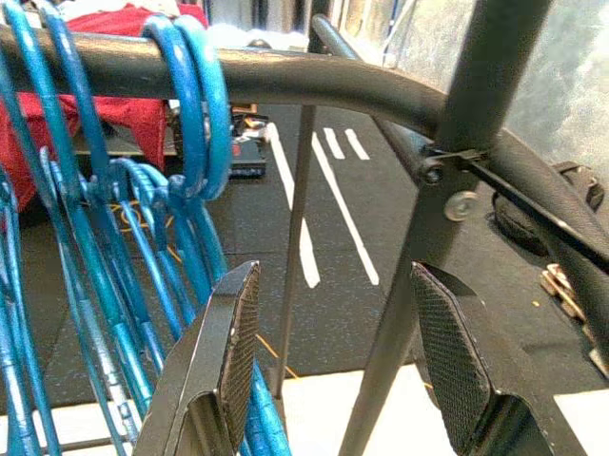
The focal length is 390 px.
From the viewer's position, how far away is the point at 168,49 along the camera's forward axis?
0.109 meters

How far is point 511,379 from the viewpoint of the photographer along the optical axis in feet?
0.220

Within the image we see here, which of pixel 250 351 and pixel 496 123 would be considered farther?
pixel 496 123

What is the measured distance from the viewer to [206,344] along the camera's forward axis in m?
0.075

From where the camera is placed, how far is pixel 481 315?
0.082 meters

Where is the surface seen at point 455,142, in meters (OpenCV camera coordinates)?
(0.055, -0.029, 0.138)

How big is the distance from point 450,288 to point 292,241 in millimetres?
479

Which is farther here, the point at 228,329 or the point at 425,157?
the point at 425,157

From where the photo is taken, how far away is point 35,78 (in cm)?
10.8

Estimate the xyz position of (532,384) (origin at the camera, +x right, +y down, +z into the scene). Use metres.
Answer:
(0.041, 0.029, 0.067)

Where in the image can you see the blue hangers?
(182,189)

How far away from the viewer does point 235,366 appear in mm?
75

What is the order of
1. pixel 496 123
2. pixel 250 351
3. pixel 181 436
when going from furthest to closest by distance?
pixel 496 123, pixel 250 351, pixel 181 436

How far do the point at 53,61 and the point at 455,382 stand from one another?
0.135 meters

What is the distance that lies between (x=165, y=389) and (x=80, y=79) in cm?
9.0

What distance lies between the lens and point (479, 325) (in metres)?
0.079

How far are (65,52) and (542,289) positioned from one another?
1455 millimetres

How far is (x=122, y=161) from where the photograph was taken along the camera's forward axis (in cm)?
17.6
